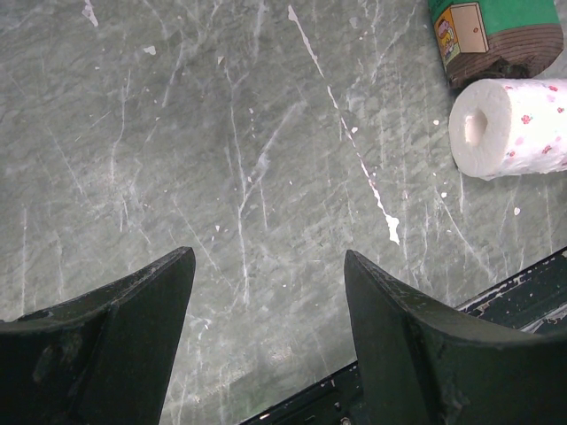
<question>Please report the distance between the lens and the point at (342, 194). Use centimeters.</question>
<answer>Close to 42.2 centimeters.</answer>
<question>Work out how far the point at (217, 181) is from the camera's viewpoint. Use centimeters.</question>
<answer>Depth: 40.2 centimeters.</answer>
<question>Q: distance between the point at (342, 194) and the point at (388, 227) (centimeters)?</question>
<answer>roughly 7.1 centimeters</answer>
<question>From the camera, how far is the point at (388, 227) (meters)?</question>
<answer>It's about 0.428 meters away.</answer>
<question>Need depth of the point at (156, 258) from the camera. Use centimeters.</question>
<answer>Roughly 38.7 centimeters.</answer>
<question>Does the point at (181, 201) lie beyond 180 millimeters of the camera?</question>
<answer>Yes.</answer>
